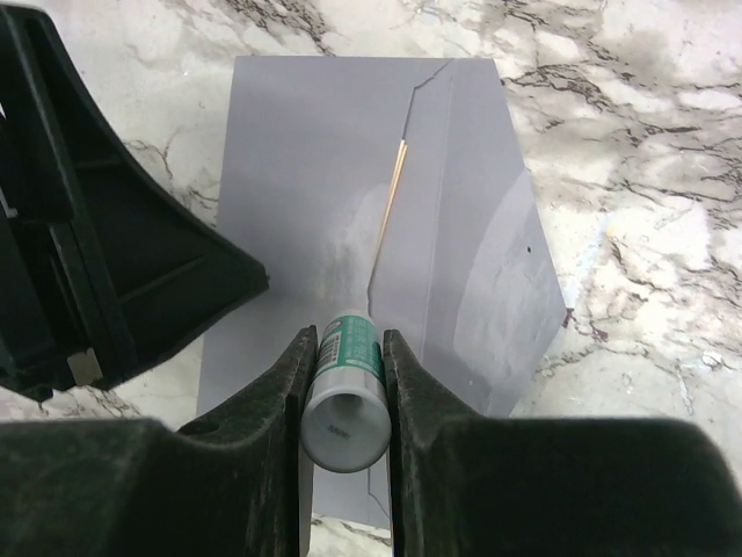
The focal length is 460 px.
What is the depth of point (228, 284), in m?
0.181
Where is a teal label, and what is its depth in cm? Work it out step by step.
Pixel: (349, 339)
Opposite edges: (321, 345), (379, 350)
Span in the image = √((379 - 321)² + (350 - 345)²) = 58 px
Actual span ≈ 1.6 cm
Depth = focal length · actual span / span in the image = 460 · 1.6 / 58 = 12.7 cm
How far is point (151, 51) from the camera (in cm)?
24.0
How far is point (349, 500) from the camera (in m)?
0.218
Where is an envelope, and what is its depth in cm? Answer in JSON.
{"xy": [465, 279], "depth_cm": 20.8}
